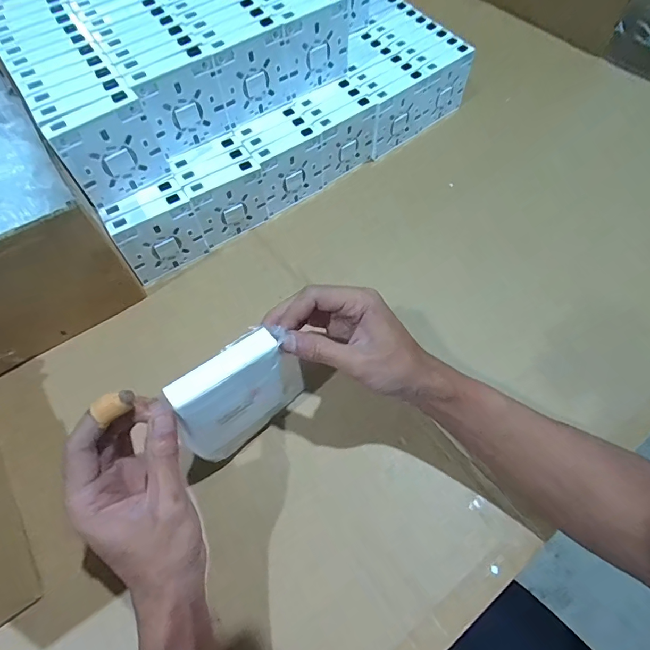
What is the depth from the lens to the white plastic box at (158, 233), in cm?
46.7
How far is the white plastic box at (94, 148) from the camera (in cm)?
40.5
